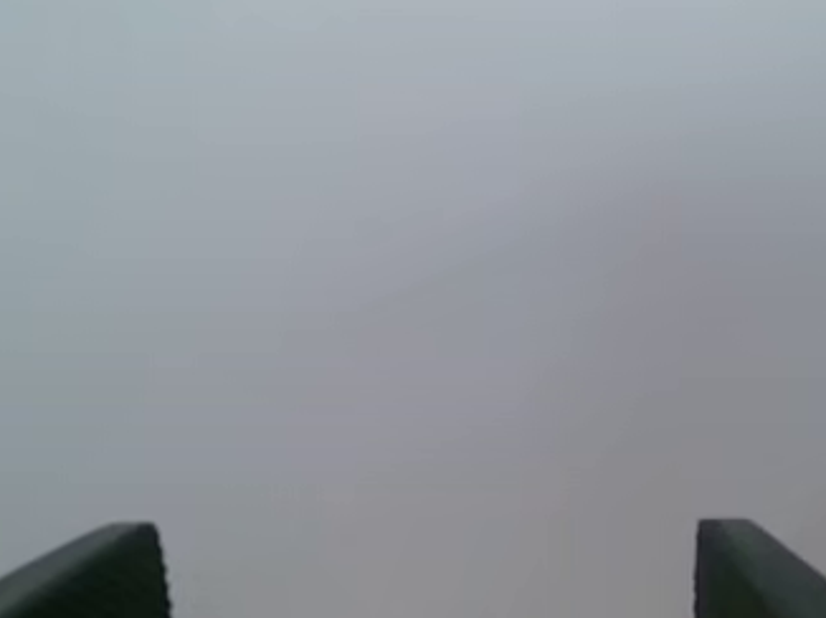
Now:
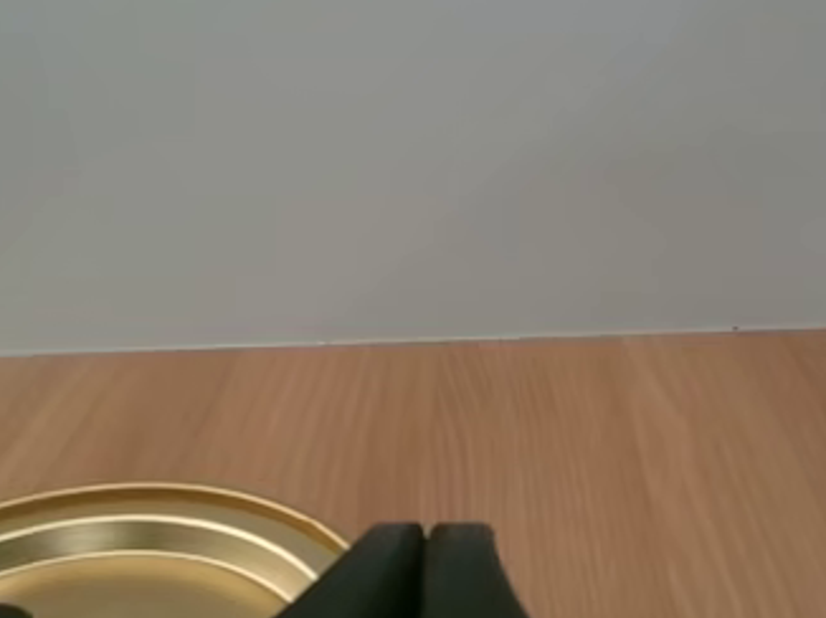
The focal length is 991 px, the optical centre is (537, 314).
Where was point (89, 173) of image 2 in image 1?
out of view
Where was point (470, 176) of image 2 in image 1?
out of view
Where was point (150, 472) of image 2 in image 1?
out of view
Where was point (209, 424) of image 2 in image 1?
out of view
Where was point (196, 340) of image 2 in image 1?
out of view
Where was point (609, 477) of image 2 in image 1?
out of view
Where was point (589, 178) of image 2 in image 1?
out of view
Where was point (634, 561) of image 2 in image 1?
out of view
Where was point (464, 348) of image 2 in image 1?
out of view
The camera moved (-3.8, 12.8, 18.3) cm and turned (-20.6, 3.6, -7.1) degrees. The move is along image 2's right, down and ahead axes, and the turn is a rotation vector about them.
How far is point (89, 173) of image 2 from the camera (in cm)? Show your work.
In image 1: out of view, so can't triangulate
Depth ≈ 46.3 cm
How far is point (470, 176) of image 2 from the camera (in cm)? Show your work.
In image 1: out of view, so can't triangulate
Depth ≈ 47.3 cm
